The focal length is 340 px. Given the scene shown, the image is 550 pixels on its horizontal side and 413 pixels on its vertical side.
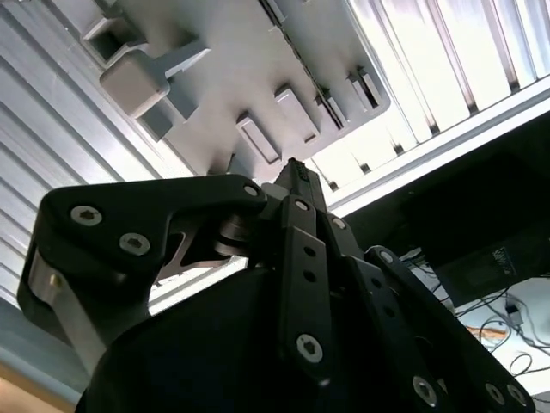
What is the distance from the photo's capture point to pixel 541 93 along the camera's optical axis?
0.324 metres

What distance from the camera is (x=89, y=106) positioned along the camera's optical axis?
0.346 metres

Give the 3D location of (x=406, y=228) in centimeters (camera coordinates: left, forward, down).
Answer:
(-52.5, 135.0, 9.8)

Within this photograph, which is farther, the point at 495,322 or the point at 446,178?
the point at 495,322

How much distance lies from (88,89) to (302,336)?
1.177ft

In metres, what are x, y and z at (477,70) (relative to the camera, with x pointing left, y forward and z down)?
(-0.190, 0.314, -0.125)

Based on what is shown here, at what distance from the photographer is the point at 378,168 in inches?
14.67

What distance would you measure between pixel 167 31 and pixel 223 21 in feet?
0.170

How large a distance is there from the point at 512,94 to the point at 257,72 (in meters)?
0.247

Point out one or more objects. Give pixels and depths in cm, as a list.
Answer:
- holder plate [232,51]: 30.9 cm

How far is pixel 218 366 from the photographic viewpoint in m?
0.062

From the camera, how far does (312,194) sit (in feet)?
0.476

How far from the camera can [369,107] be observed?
308 millimetres

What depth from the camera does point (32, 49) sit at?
1.047 feet

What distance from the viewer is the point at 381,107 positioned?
0.308 m

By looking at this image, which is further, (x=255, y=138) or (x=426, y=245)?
(x=426, y=245)

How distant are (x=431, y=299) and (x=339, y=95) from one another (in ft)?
0.843

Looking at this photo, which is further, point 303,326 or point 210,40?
point 210,40
